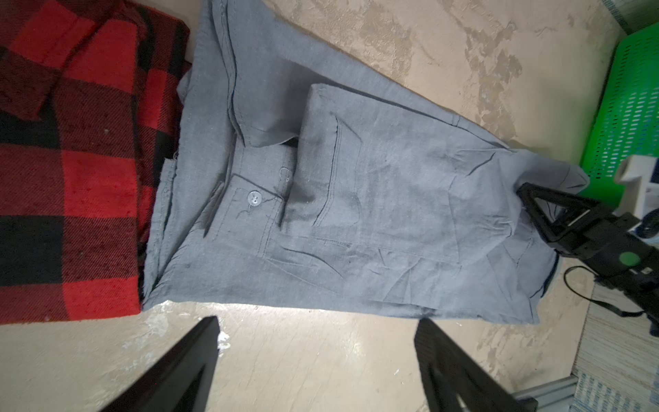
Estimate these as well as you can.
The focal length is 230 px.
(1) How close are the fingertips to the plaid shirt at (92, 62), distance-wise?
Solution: about 18.0 cm
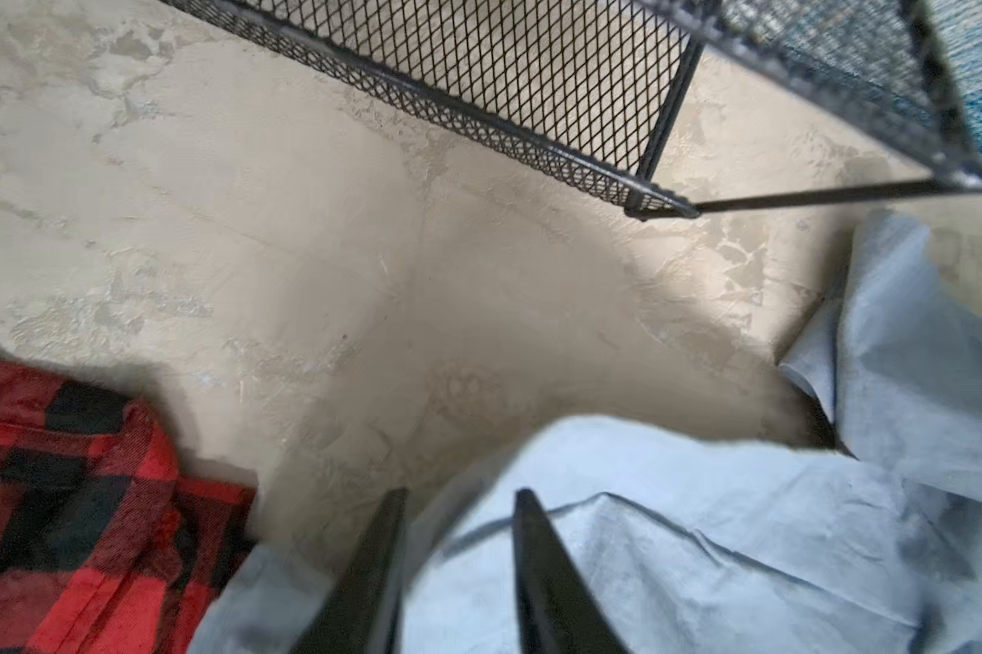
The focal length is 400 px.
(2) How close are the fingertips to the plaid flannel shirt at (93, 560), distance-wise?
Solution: about 20.4 cm
